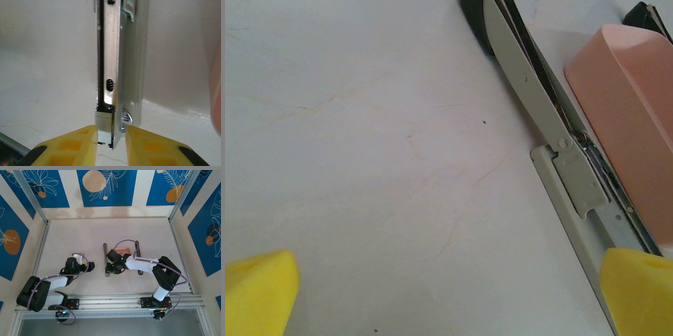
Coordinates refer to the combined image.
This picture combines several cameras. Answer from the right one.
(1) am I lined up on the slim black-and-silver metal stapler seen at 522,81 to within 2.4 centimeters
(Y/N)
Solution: N
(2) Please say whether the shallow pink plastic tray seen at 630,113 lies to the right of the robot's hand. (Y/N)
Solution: Y
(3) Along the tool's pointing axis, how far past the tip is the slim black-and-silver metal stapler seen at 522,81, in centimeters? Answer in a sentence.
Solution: Depth-wise, along the approach, the slim black-and-silver metal stapler seen at 522,81 lies in front of the fingers by 12.9 centimeters.
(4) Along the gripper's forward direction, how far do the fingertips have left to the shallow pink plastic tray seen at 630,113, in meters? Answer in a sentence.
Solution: Depth-wise, along the approach, the shallow pink plastic tray seen at 630,113 lies in front of the fingers by 0.136 meters.
